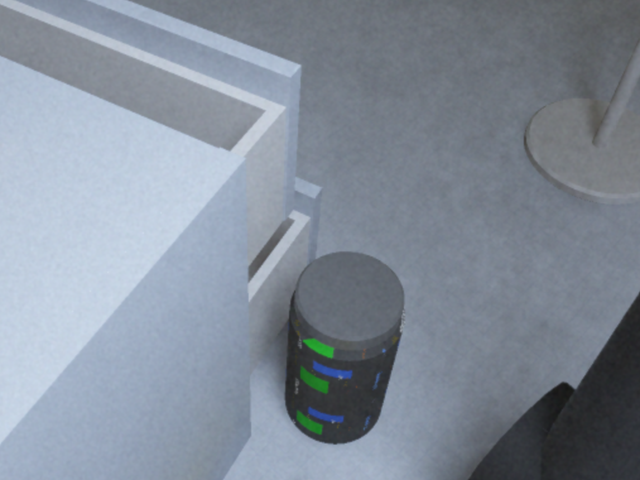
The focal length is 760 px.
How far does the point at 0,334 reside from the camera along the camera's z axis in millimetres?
278

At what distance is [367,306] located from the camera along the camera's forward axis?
0.468m

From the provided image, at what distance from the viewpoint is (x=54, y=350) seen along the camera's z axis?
274mm

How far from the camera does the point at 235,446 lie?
533 mm

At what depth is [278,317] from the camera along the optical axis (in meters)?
0.585

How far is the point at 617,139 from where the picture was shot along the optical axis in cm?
77.5

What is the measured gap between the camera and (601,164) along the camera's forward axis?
2.463 ft

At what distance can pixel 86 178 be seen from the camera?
0.330 m

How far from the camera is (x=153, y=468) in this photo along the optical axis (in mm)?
397

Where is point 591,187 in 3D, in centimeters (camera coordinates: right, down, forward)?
(25.5, -4.9, 73.0)
